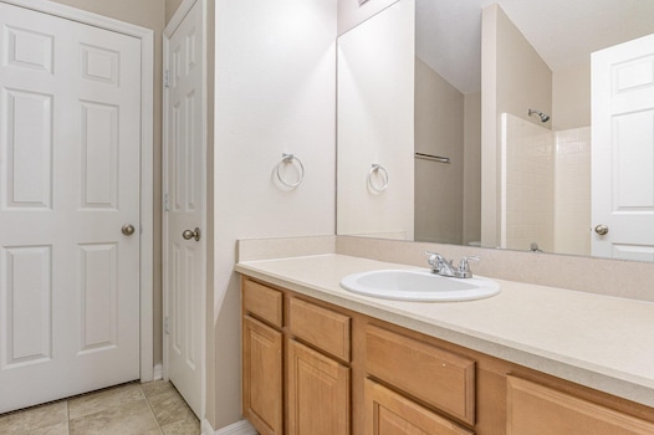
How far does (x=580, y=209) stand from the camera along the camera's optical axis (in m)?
1.08

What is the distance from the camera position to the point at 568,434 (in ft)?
1.99

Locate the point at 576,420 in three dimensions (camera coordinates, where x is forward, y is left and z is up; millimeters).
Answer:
(598, -408, -332)

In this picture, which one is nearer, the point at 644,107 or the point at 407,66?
the point at 644,107

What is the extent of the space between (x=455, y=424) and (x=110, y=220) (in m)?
2.03

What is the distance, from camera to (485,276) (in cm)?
129

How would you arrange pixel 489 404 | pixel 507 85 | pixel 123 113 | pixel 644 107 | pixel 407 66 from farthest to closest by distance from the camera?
pixel 123 113
pixel 407 66
pixel 507 85
pixel 644 107
pixel 489 404

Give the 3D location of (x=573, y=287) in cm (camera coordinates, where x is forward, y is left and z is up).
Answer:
(107, -73, -21)

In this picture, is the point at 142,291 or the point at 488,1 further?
the point at 142,291

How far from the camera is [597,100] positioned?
3.41 ft

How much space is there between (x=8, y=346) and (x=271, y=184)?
152 cm

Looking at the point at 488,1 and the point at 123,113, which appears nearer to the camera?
the point at 488,1

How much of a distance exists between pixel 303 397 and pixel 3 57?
210cm

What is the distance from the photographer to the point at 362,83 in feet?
6.09

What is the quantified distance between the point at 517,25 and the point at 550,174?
565 millimetres

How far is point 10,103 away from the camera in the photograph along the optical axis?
1837 millimetres

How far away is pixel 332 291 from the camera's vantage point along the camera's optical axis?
1.10 m

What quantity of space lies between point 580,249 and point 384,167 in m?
0.94

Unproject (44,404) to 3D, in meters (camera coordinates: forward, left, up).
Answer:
(1.96, 1.45, -0.96)

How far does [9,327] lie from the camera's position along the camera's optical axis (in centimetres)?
186

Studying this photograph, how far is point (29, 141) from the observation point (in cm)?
189

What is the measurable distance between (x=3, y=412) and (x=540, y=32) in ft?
9.34

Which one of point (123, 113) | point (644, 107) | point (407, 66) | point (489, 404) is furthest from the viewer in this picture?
point (123, 113)
